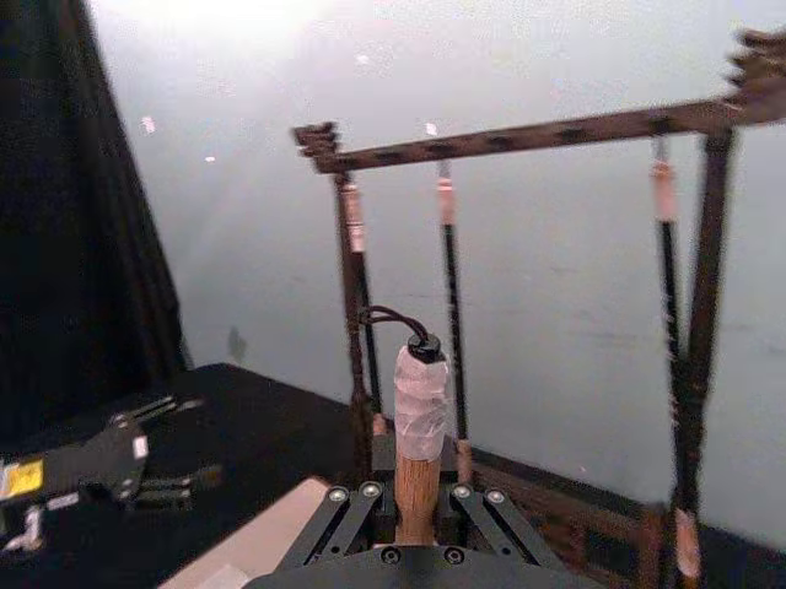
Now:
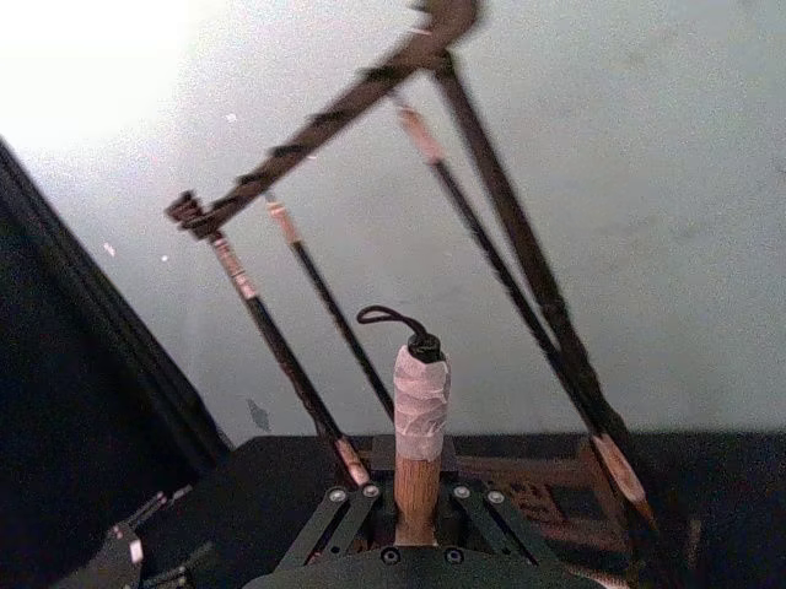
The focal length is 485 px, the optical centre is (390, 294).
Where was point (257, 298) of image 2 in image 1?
[362, 254]
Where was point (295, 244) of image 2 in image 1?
[446, 226]
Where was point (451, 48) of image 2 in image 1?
[739, 128]
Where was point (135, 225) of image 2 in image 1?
[193, 114]
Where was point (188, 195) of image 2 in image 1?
[329, 127]
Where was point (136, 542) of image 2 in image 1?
[141, 439]
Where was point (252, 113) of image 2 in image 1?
[388, 65]
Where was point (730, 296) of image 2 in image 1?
[781, 419]
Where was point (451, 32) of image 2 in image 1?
[752, 116]
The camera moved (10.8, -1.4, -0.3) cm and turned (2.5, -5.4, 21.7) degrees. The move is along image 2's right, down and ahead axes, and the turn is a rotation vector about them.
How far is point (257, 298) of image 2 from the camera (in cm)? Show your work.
In image 1: (362, 254)
Lens distortion: small
With the camera's turn undone = (362, 254) rotated by (-2.5, 5.4, -21.7) degrees = (398, 279)
Parallax in x = 398 - 257 = 141 px
Pixels from centre = 398 - 390 = 8 px
Depth = (focal length * move right - pixels from centre * move ahead) / parallax = (485 * 10.8 - 8 * (-0.3)) / 141 = (5238 - (-2.4)) / 141 = 5240.4 / 141 = 37.2 cm
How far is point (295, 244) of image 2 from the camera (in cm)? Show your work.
In image 1: (446, 226)
Lens distortion: small
With the camera's turn undone = (446, 226) rotated by (-2.5, 5.4, -21.7) degrees = (466, 222)
Parallax in x = 466 - 295 = 171 px
Pixels from centre = 466 - 390 = 76 px
Depth = (focal length * move right - pixels from centre * move ahead) / parallax = (485 * 10.8 - 76 * (-0.3)) / 171 = (5238 - (-22.8)) / 171 = 5260.8 / 171 = 30.8 cm
